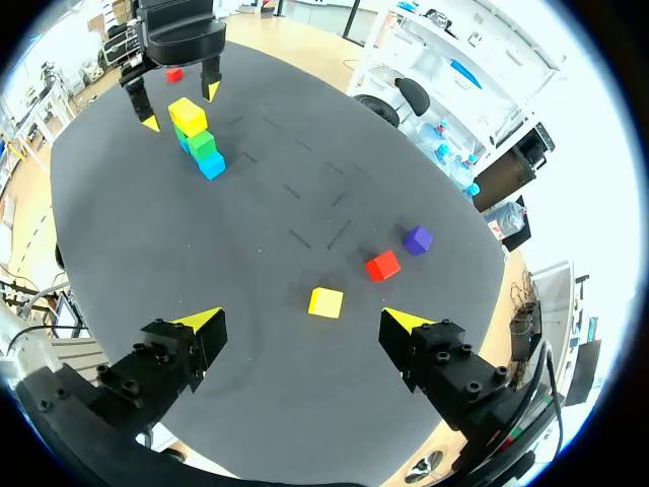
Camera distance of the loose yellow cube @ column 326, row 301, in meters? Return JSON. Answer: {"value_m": 0.230}
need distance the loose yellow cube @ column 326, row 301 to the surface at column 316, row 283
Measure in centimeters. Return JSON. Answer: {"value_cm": 4.0}
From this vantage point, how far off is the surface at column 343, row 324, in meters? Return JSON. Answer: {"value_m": 0.257}
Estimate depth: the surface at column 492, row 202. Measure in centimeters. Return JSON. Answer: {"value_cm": 117.9}
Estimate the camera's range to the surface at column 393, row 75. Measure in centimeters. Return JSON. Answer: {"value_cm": 113.2}
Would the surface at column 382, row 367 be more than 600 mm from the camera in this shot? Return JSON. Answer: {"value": false}
